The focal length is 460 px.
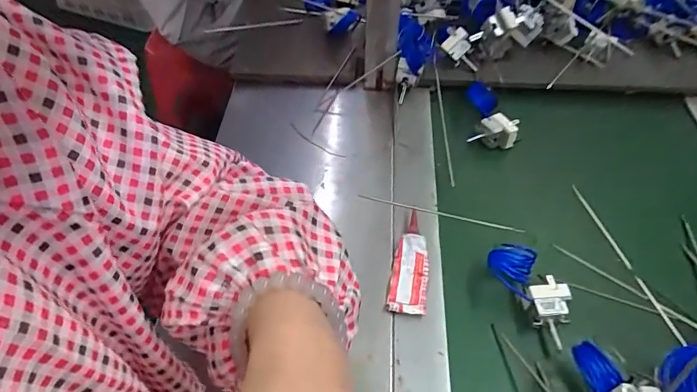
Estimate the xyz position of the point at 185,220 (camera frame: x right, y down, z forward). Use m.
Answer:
(-0.093, 0.014, 0.259)

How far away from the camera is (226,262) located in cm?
21.2

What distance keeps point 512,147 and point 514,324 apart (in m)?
0.221

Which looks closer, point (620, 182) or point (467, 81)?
point (467, 81)

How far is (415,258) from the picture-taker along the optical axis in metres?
0.449

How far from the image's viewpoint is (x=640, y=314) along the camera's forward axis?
40.4 centimetres

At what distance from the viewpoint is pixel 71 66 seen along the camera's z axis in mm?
220

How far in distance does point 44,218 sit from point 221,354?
98 mm

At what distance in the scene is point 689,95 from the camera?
0.615 meters

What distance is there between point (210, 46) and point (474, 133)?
58.5 cm

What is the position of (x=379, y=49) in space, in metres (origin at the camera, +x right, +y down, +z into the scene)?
(0.039, -0.185, 0.572)

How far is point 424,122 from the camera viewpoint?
1.839 feet

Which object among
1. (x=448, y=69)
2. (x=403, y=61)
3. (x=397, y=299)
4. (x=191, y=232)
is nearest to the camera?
(x=191, y=232)

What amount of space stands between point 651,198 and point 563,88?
0.360 metres

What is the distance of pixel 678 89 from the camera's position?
60.8 cm

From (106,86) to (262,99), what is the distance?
1.291ft

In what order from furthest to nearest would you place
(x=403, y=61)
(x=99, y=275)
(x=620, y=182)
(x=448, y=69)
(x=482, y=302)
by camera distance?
(x=620, y=182) > (x=448, y=69) > (x=403, y=61) > (x=482, y=302) > (x=99, y=275)

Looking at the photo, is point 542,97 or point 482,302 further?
point 542,97

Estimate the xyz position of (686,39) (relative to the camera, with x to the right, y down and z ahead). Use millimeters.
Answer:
(465, -215, 626)

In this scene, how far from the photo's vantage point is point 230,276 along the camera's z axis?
212 mm

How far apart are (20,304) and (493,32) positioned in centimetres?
56.5

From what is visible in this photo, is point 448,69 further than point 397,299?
Yes

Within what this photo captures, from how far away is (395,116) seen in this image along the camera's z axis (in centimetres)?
59.5
